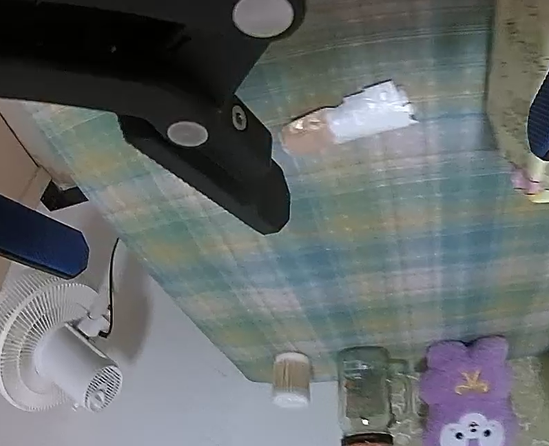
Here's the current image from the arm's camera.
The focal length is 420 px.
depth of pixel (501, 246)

Roughly 15.1 inches

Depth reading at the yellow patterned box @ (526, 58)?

Roughly 6.7 inches

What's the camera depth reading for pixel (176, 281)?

Roughly 18.9 inches

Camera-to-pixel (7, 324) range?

Roughly 23.5 inches

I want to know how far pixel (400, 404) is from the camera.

Roughly 24.0 inches

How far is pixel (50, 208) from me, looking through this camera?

Roughly 54.6 inches

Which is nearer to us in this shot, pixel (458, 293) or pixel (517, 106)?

Pixel (517, 106)

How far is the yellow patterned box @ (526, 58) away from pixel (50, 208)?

Roughly 60.4 inches

